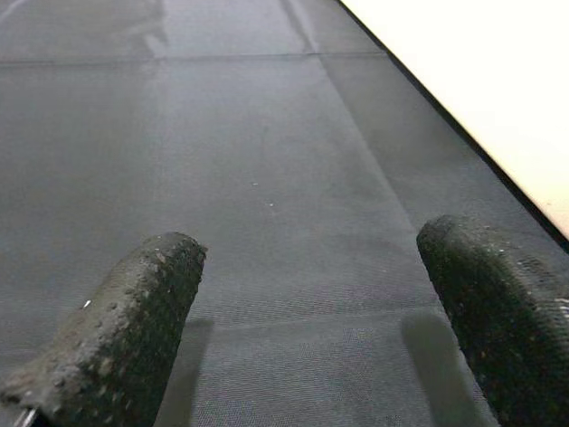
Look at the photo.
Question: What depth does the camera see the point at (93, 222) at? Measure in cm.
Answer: 17.7

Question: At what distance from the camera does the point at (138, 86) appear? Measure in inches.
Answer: 10.9

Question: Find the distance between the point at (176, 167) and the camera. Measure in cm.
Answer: 20.2

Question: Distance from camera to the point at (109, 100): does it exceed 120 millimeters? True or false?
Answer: true

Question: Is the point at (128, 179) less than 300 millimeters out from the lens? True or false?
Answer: true

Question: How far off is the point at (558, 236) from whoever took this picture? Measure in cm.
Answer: 17.5

